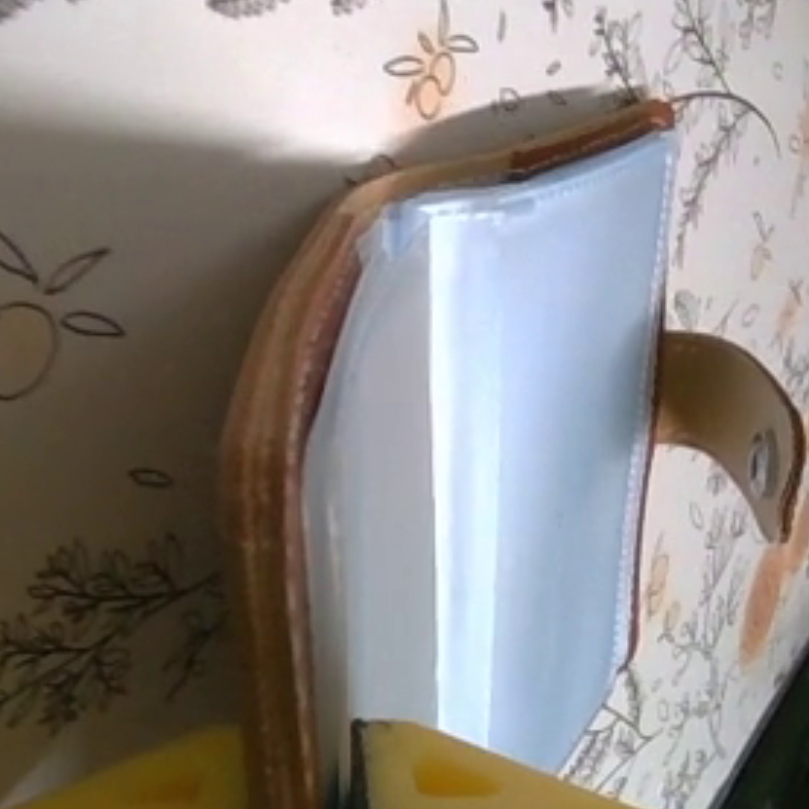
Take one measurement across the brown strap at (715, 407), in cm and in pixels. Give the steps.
True span ≈ 3.0 cm
Edges: (658, 358), (799, 481)
Span in pixels = √((799 − 658)² + (481 − 358)²) = 187 px
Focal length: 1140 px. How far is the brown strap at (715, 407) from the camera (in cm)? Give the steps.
Depth = focal length × true span ÷ span in pixels = 1140 × 3.0 ÷ 187 = 18.3 cm
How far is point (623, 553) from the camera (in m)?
0.201
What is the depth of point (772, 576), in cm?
33.2
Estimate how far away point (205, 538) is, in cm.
11.4
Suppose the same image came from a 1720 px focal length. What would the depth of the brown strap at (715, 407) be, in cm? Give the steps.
Depth = focal length × true span ÷ span in pixels = 1720 × 3.0 ÷ 187 = 27.6 cm
